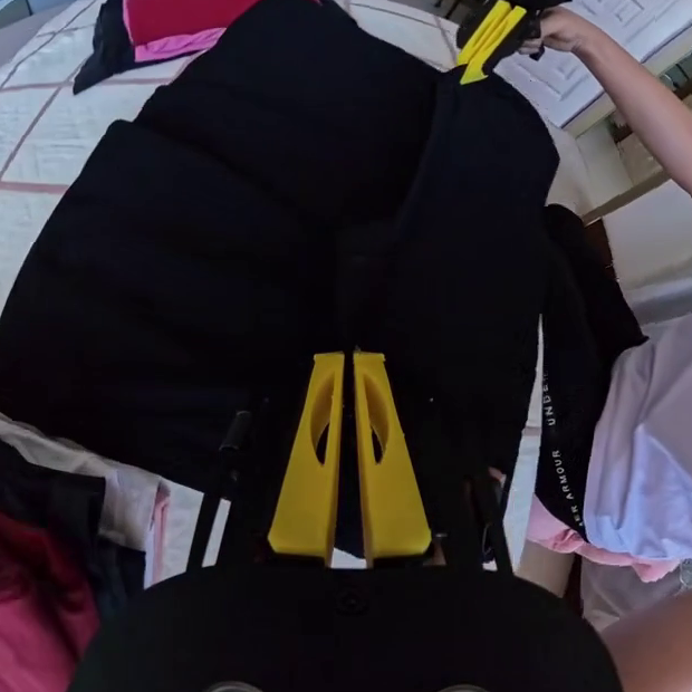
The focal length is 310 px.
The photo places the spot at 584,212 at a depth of 1.56 m.
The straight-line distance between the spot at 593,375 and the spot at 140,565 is 0.66 m.
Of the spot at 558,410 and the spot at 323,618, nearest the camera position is the spot at 323,618.
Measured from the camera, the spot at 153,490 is 0.20 m away.
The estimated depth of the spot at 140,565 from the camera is 0.16 m.
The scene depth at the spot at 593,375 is 0.45 m.
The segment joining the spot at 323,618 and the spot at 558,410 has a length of 0.56 m.
